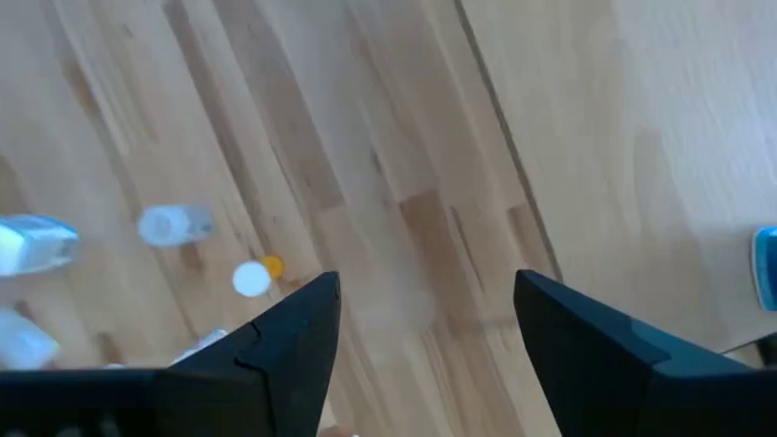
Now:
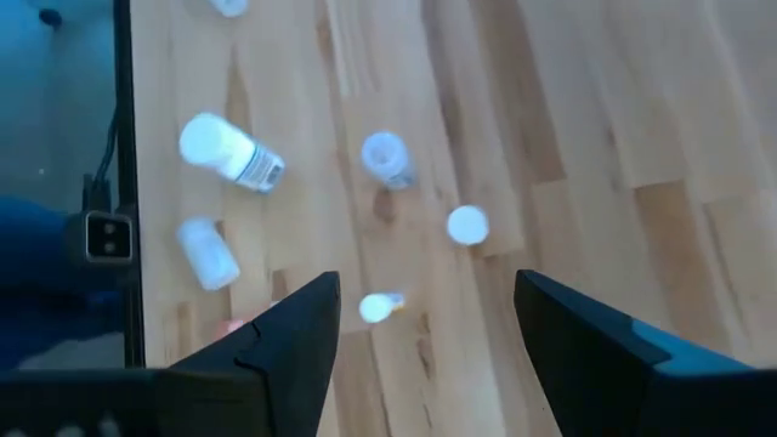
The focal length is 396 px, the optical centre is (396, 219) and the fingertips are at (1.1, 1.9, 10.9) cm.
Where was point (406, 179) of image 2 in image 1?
[205, 228]
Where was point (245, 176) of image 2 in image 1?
[26, 268]
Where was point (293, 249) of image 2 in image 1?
[112, 312]
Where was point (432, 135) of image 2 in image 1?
[220, 182]
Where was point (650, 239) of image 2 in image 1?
[416, 242]
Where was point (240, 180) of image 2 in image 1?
[19, 271]
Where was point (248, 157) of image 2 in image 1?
[18, 249]
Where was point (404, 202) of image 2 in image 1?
[208, 247]
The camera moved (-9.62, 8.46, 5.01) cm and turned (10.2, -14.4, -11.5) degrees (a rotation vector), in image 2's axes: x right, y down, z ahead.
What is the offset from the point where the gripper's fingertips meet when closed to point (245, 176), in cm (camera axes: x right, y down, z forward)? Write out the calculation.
Match in image 1: (26, 268)
Lens distortion: small
Corrected for the turn = (26, 268) rotated by (-10.2, 14.4, 11.5) degrees = (166, 271)
Shift in y = 271 - 176 = 95 px
Pixels from centre = 271 - 219 = 52 px
Depth = (focal length × move down - pixels from centre × move ahead) / shift = (396 × 8.46 - 52 × 5.01) / 95 = (3350.16 - 260.52) / 95 = 3089.64 / 95 = 32.5 cm
Right of the camera = (x - centre x) × depth / focal length = (245 - 396) × 32.5 / 396 = -12.4 cm
Down from the camera = (y - centre y) × depth / focal length = (176 - 219) × 32.5 / 396 = -3.5 cm
From the fingertips = (right, down, depth) - fingertips = (-12.4, -3.5, 32.5) - (1.1, 1.9, 10.9) = (-13.5, -5.4, 21.6) cm
Between the fingers? no
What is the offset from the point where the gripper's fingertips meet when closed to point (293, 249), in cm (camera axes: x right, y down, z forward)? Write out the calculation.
Match in image 1: (112, 312)
Lens distortion: small
Corrected for the turn = (112, 312) rotated by (-10.2, 14.4, 11.5) degrees = (216, 327)
Shift in y = 327 - 249 = 78 px
Pixels from centre = 327 - 219 = 108 px
Depth = (focal length × move down - pixels from centre × move ahead) / shift = (396 × 8.46 - 108 × 5.01) / 78 = (3350.16 - 541.08) / 78 = 2809.08 / 78 = 36.0 cm
Right of the camera = (x - centre x) × depth / focal length = (293 - 396) × 36.0 / 396 = -9.4 cm
Down from the camera = (y - centre y) × depth / focal length = (249 - 219) × 36.0 / 396 = 2.7 cm
From the fingertips = (right, down, depth) - fingertips = (-9.4, 2.7, 36.0) - (1.1, 1.9, 10.9) = (-10.5, 0.8, 25.1) cm
Between the fingers? no
